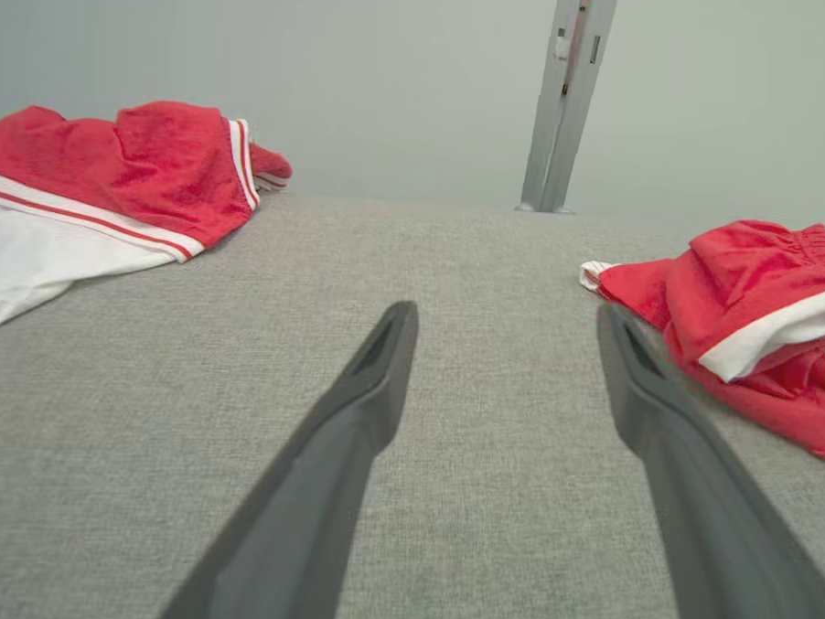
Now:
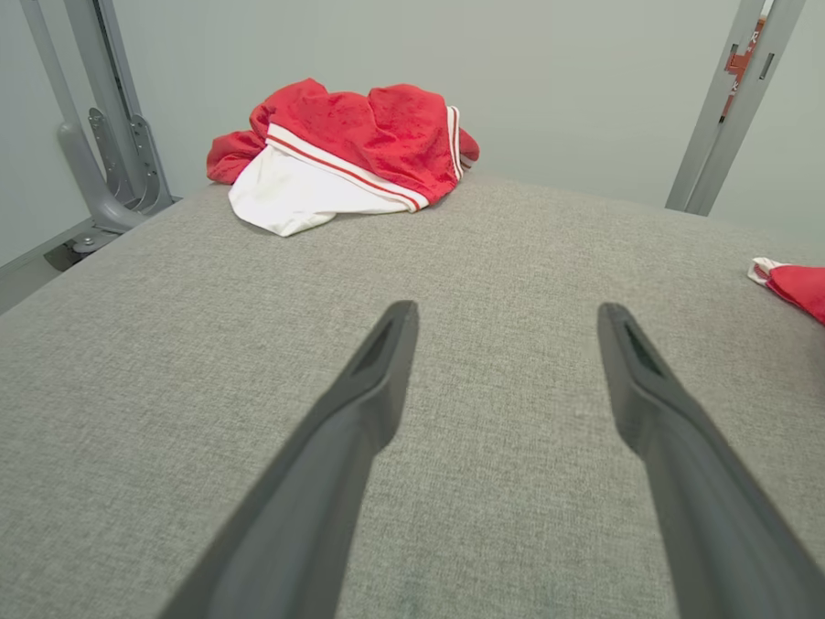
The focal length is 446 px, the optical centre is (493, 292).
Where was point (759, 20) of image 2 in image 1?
[582, 0]
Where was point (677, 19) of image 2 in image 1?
[499, 4]
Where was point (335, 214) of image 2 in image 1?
[70, 282]
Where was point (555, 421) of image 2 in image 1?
hidden
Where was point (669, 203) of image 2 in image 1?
[525, 193]
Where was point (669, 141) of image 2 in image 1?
[514, 131]
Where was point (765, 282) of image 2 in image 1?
[596, 287]
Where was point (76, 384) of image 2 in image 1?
out of view
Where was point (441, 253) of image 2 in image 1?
[213, 315]
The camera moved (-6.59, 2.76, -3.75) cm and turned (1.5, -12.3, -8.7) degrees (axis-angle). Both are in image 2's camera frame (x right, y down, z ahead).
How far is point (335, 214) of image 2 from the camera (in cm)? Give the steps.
Match in image 1: (70, 282)
Lens distortion: too large to triangulate
Depth by eye ≈ 33.7 cm
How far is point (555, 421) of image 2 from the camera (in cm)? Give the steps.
Match in image 1: hidden, so can't triangulate
Depth by eye ≈ 21.4 cm
